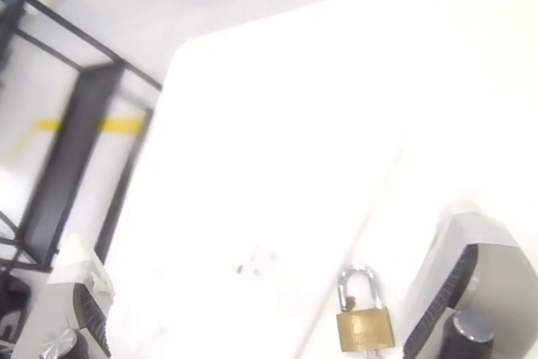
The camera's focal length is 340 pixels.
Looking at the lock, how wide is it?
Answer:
37 millimeters
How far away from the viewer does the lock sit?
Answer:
285 millimeters
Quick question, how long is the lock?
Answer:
75 millimeters
